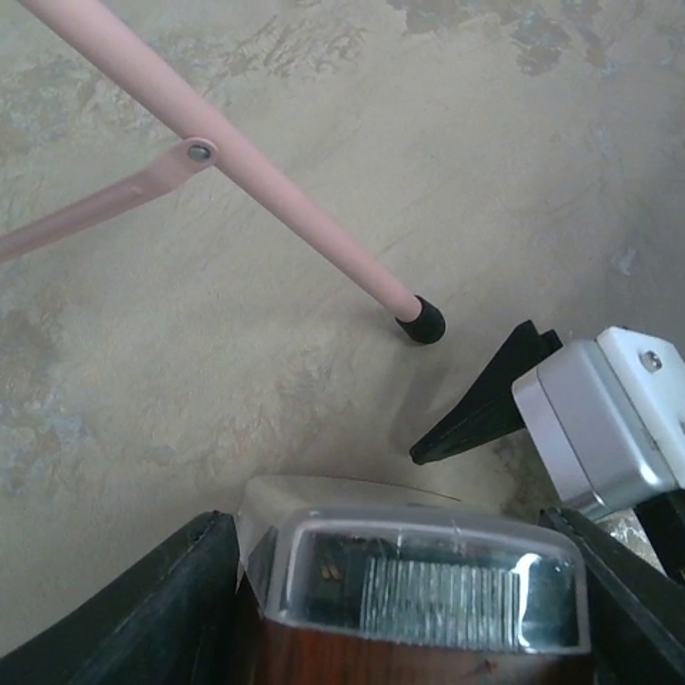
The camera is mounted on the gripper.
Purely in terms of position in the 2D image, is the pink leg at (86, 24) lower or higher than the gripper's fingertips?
In the 2D image, the pink leg at (86, 24) appears higher than the gripper's fingertips.
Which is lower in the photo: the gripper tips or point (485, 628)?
Point (485, 628) is lower in the photo.
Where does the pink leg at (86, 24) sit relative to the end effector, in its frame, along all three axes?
I'd say 7.2 cm to the left, 8.4 cm up and 8.0 cm forward.
